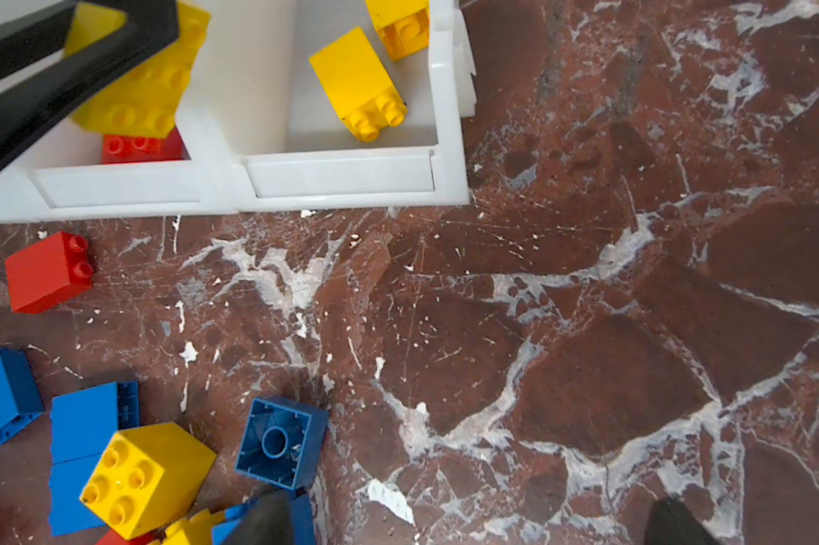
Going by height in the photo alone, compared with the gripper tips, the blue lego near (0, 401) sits higher.
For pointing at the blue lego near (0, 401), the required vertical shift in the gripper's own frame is down.
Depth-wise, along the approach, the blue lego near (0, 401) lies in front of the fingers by 152 mm.
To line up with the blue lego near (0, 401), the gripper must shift left.
